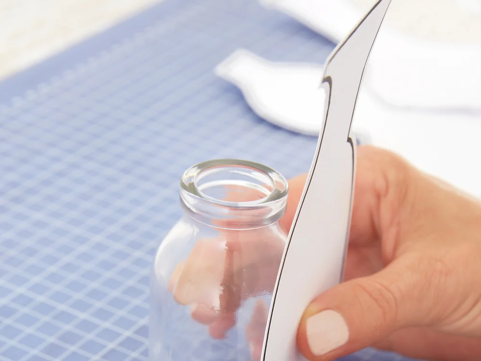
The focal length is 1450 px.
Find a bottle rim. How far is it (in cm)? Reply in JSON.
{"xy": [233, 193], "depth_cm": 45.6}
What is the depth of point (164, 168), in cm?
63.5
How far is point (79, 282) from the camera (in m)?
0.558
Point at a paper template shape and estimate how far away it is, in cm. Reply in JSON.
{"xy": [312, 263], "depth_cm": 44.1}
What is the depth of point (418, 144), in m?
0.679
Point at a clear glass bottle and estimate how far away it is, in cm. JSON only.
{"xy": [213, 326], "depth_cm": 46.1}
